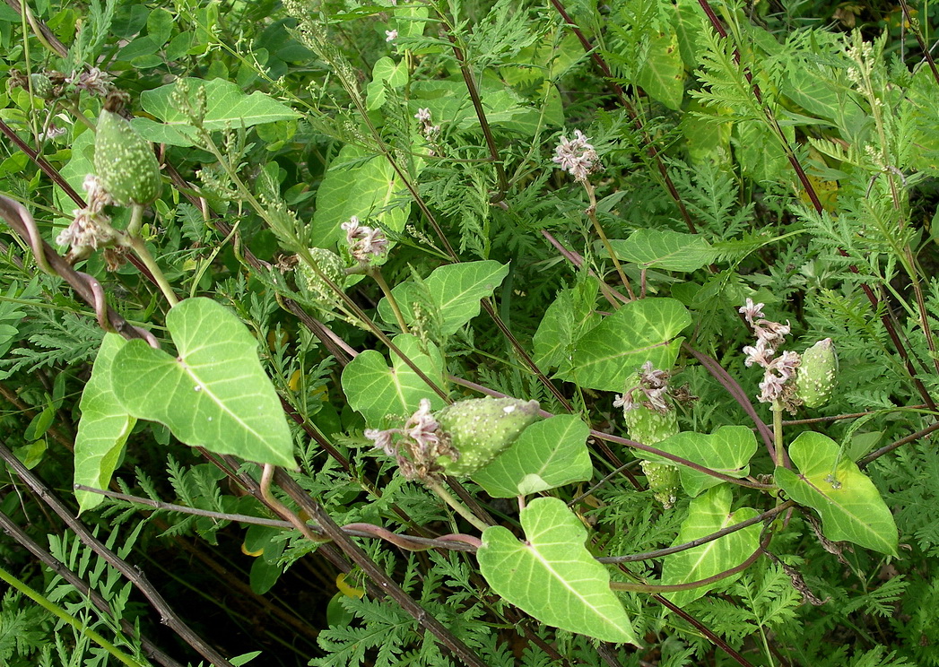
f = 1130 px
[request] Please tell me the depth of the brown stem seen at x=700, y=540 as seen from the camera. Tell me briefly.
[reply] 0.565m, roughly.
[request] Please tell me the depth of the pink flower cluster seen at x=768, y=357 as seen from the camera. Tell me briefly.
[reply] 0.583m, roughly.
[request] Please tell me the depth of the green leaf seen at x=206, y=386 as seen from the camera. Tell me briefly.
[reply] 0.459m, roughly.
